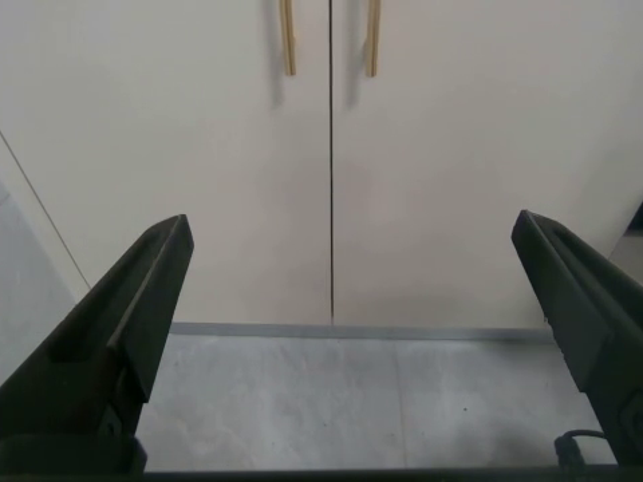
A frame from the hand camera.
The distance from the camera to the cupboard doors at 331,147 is 512 millimeters.
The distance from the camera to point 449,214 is 578 millimeters.
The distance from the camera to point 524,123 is 488 millimeters.
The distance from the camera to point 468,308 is 712 millimeters.
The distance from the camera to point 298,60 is 443 millimeters.
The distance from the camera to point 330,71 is 451 millimeters.
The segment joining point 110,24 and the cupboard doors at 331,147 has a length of 255 millimeters.
